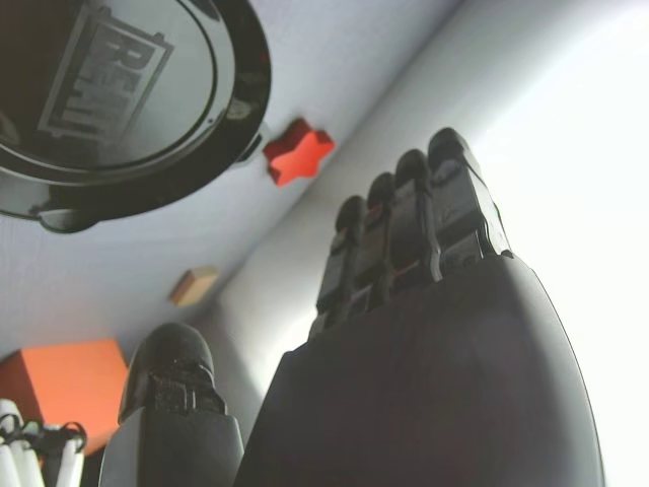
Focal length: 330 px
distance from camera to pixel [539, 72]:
9.1 inches
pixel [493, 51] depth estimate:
9.4 inches
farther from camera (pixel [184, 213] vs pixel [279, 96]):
pixel [184, 213]
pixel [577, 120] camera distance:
9.2 inches
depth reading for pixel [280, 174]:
10.2 inches
